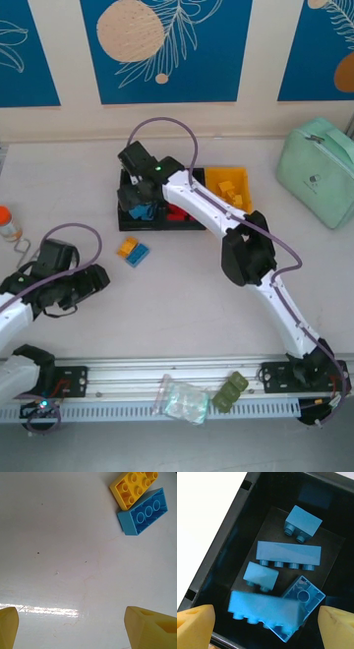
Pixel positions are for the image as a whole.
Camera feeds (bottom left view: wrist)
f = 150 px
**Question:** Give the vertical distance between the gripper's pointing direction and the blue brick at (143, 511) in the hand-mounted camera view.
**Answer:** 4.9cm up

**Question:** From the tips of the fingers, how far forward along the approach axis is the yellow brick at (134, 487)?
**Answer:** roughly 11.5cm

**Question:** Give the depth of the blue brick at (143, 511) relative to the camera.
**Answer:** roughly 17.4cm

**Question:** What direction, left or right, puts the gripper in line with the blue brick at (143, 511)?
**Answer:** right

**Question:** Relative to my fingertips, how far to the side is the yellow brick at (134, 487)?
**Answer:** 7.2cm right

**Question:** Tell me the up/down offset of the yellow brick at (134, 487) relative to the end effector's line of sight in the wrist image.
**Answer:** 7.6cm up

